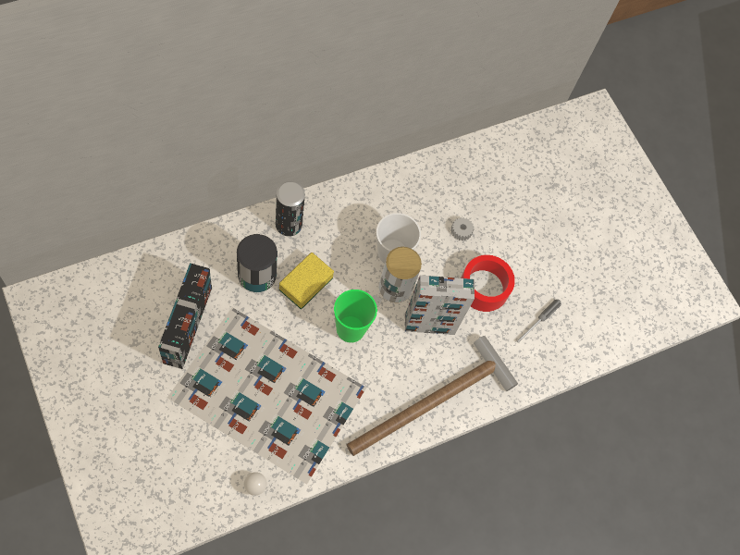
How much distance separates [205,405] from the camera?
170.3cm

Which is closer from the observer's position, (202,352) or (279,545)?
(202,352)

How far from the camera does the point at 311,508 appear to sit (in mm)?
2292

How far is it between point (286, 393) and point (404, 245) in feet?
1.253

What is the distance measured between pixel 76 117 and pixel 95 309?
388 millimetres

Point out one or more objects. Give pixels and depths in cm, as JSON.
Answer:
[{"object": "ball", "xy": [255, 484], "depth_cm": 161.7}]

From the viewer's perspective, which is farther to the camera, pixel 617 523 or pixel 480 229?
pixel 617 523

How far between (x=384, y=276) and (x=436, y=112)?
18.70 inches

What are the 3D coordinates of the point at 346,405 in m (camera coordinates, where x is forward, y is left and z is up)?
(1.731, 0.043, -0.235)

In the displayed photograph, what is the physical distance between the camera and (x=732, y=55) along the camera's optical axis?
3.004m

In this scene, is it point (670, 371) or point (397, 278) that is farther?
point (670, 371)

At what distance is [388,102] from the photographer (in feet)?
6.312

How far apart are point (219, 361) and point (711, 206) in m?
1.681

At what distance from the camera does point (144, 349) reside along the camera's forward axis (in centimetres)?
173.3

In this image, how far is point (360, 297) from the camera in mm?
1732

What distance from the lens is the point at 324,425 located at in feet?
5.615

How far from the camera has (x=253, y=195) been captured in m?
2.039

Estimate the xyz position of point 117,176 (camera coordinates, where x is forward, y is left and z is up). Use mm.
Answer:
(1747, 467, 188)
